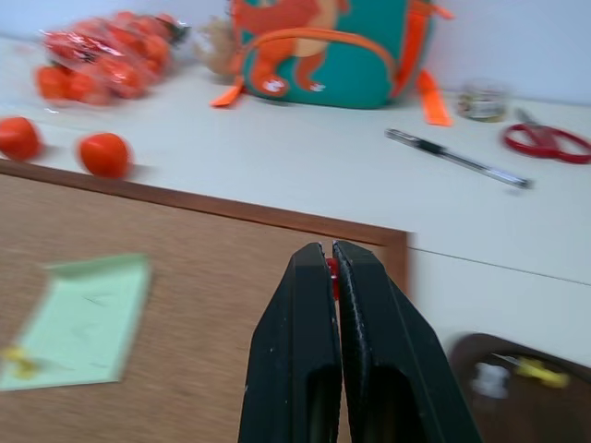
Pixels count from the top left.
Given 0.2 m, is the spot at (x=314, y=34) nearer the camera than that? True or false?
False
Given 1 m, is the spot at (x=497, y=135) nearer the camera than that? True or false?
True
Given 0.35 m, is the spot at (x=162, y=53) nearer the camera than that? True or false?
False
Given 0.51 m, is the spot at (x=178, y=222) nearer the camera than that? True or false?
True
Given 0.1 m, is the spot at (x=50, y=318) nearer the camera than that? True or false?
False
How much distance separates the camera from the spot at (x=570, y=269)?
23.6 cm
